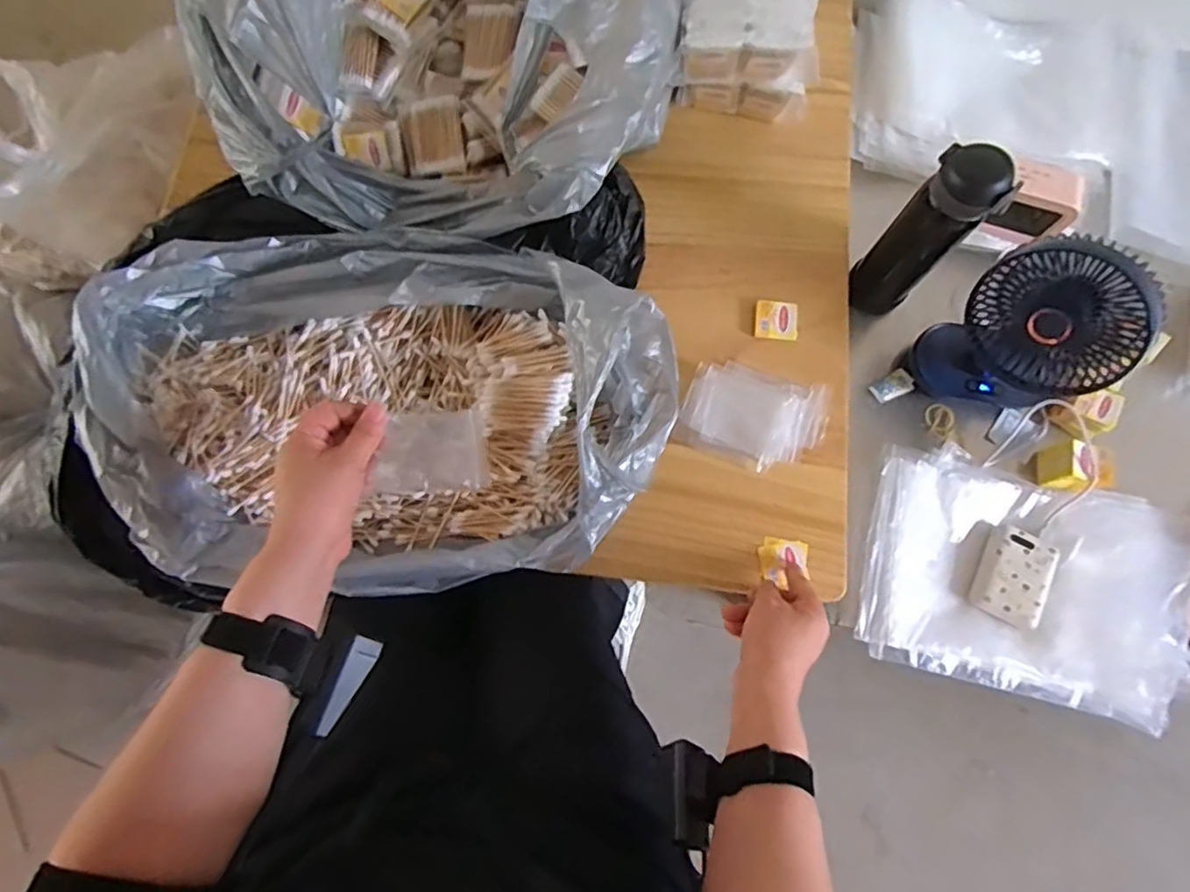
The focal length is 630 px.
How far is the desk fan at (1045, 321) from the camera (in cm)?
61.7
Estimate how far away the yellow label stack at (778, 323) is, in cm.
67.6
